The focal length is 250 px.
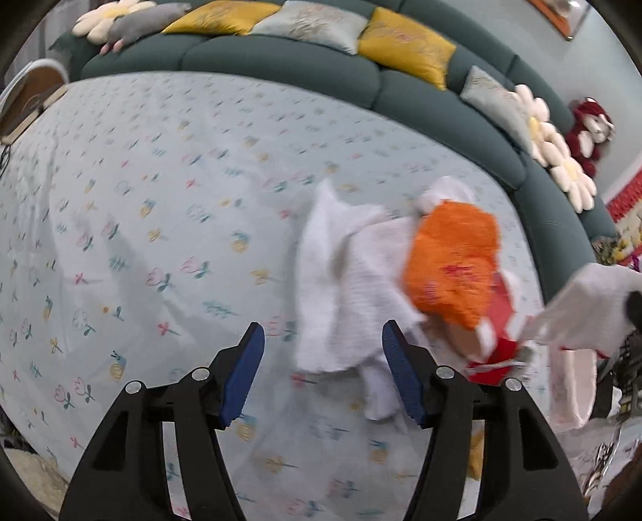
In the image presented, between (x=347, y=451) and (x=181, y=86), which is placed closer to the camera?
(x=347, y=451)

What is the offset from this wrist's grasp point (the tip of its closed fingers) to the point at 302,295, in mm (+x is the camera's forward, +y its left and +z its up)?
(40, 13, 11)

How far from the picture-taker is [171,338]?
13.7cm

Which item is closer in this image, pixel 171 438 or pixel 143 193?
pixel 171 438

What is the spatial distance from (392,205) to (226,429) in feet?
0.83

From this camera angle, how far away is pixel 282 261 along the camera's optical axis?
18.8 centimetres

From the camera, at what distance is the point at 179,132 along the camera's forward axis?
0.751 feet

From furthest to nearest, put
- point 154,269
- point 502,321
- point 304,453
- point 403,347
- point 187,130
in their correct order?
1. point 187,130
2. point 502,321
3. point 154,269
4. point 304,453
5. point 403,347

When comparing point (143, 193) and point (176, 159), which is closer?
point (143, 193)

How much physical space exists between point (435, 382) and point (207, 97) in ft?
1.33

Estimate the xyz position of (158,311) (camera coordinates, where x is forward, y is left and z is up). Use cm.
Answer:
(14.2, 11.3, -3.5)

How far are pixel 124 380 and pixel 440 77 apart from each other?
1.21 meters

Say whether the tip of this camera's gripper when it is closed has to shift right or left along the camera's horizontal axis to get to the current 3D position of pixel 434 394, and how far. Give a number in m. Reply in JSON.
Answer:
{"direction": "right", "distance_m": 0.037}

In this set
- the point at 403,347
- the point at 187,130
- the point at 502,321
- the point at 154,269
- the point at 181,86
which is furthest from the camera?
the point at 181,86

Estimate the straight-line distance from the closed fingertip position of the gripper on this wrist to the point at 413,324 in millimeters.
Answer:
61

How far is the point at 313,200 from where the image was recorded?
0.744ft

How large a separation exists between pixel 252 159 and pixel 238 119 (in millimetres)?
88

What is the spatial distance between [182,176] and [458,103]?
39.81 inches

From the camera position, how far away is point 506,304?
7.24 inches

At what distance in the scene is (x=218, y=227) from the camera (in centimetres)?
18.7

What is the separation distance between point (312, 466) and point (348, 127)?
381 mm

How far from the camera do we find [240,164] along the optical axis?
22.6cm

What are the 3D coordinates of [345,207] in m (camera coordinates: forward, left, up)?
(0.219, -0.021, 0.048)

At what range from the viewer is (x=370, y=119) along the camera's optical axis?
1.148ft

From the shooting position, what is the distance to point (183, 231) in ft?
0.58

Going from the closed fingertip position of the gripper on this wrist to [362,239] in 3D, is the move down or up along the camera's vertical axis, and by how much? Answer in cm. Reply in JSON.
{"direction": "up", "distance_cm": 5.0}

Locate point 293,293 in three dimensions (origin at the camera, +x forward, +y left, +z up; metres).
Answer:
(0.179, 0.020, -0.024)
